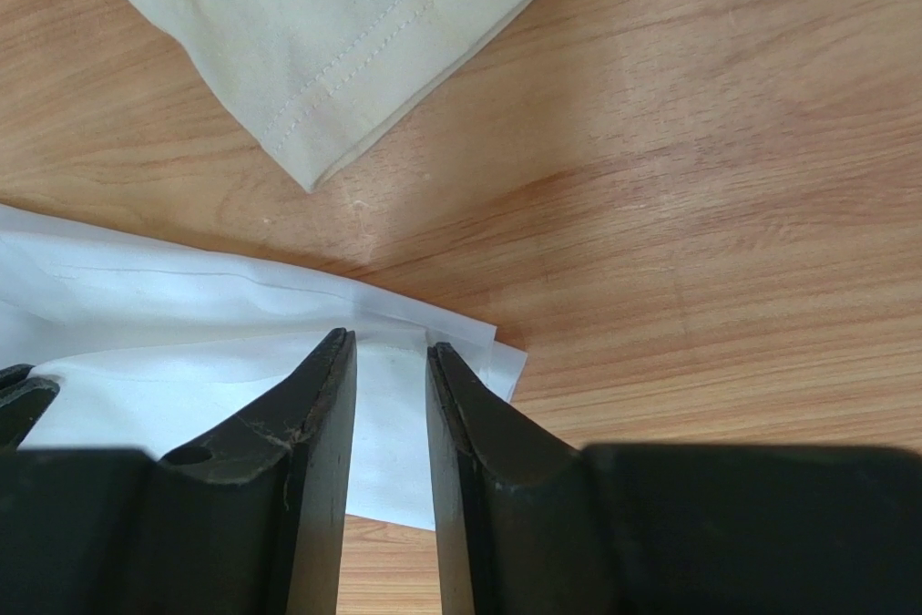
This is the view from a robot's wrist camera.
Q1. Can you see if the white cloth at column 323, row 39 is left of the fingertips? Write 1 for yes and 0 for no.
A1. 1

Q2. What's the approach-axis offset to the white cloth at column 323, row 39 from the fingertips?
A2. About 0.037 m, forward only.

